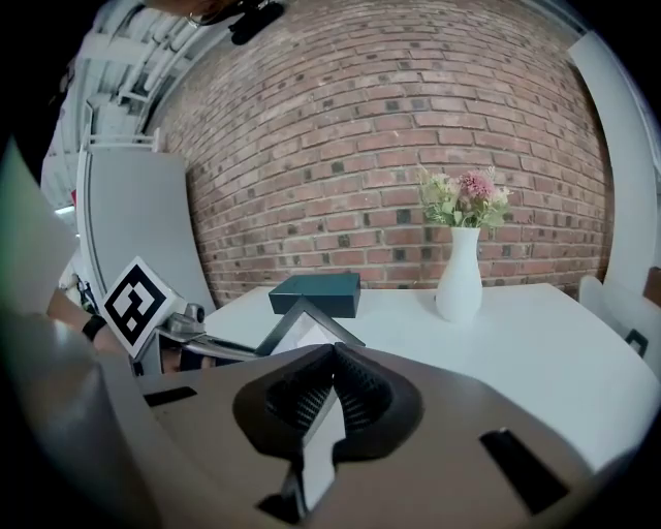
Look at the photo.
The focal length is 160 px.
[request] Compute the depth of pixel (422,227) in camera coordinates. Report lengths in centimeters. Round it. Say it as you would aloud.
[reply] Forty-three centimetres.
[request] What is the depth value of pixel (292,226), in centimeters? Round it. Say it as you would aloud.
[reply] Fifty-six centimetres.
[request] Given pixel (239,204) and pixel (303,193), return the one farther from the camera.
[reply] Pixel (239,204).
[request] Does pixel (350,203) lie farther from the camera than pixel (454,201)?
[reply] Yes.
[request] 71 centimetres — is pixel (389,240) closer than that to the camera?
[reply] Yes.
